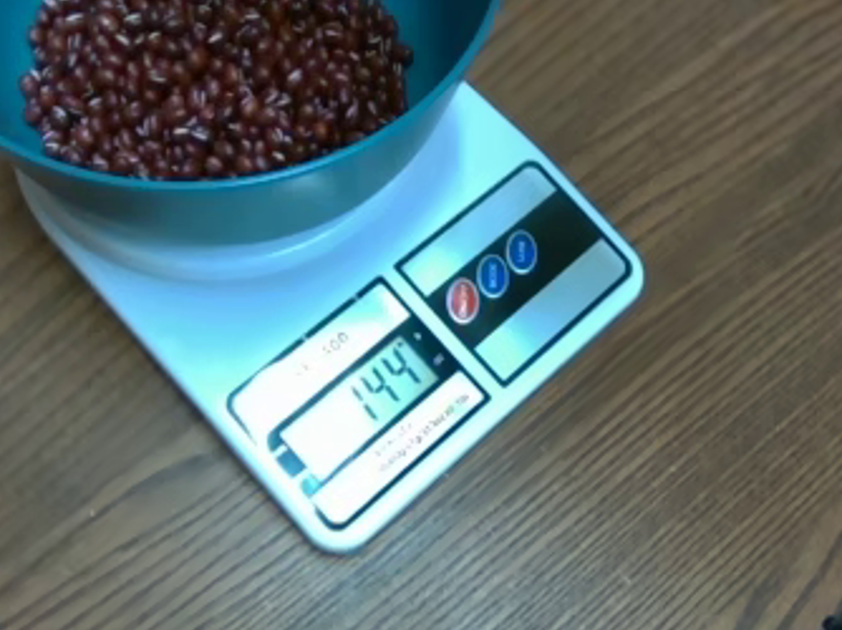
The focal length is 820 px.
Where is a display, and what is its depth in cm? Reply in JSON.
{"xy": [381, 386], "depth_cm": 26.8}
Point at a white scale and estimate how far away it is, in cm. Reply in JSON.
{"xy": [354, 341], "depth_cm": 27.0}
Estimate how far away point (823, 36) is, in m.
0.355
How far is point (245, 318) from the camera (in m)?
0.268
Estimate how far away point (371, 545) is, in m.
0.268
